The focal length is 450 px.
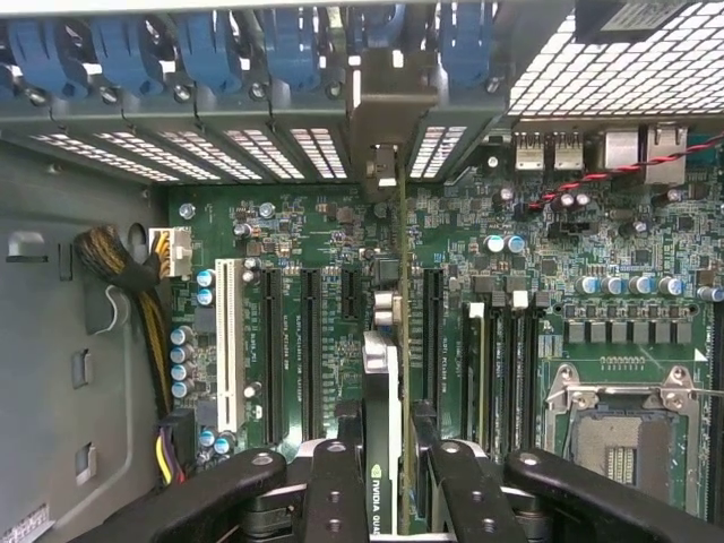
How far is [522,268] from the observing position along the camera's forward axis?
22.3cm

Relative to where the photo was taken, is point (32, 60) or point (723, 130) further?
point (723, 130)

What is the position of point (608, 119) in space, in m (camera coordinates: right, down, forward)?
(0.103, -0.066, 0.184)

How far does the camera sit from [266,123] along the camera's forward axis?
0.127 meters

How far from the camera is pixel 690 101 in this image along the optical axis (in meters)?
0.167

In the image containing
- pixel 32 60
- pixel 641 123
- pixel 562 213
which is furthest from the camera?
pixel 562 213

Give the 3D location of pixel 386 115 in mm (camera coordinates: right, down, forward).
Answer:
(7, -44, 123)

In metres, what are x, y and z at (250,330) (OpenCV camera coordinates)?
(-0.057, 0.028, 0.230)

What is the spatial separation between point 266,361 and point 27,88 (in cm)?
15.1

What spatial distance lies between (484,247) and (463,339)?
0.048m

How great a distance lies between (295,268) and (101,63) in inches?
5.29

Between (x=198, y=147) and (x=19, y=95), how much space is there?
0.050 meters

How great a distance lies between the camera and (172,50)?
114 millimetres

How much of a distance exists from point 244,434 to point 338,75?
0.614ft

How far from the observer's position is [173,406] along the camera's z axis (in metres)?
0.232

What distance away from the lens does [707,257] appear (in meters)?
0.219

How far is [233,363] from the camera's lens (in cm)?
22.1

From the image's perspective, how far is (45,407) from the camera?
0.157 metres

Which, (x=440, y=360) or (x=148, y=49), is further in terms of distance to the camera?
(x=440, y=360)

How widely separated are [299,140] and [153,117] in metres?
0.044

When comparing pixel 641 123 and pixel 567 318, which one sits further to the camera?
pixel 567 318

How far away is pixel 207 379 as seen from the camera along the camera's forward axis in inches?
9.15

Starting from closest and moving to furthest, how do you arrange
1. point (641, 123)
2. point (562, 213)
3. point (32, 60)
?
point (32, 60), point (641, 123), point (562, 213)
